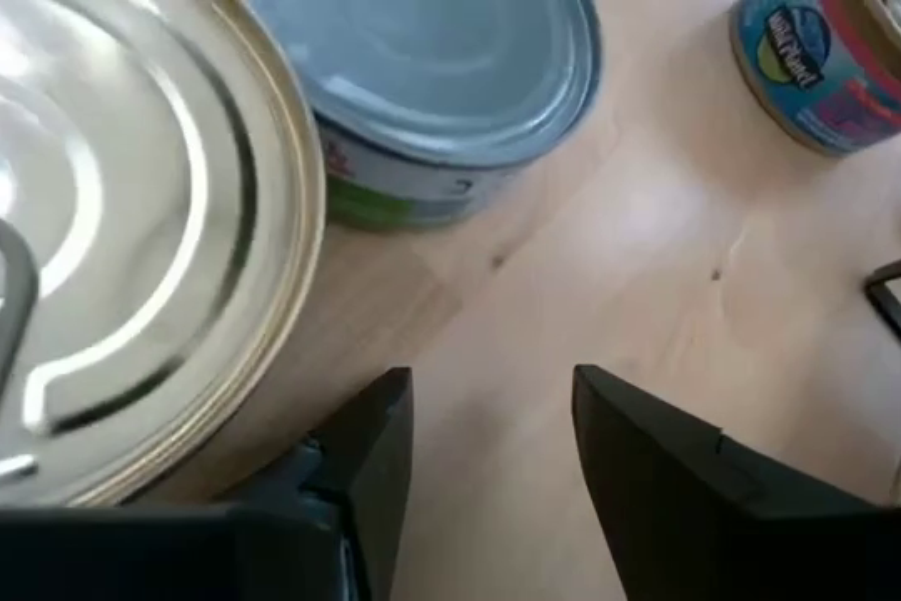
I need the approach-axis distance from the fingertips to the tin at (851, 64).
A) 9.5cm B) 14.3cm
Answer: A
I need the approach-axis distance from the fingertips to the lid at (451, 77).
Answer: 1.0cm.
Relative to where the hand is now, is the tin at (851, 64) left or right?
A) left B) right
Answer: B
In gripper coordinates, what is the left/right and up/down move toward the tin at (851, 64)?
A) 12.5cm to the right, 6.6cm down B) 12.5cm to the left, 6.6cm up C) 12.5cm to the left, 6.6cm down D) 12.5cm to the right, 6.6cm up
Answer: D
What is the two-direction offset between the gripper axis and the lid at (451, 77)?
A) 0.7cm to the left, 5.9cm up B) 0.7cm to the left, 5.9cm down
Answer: A
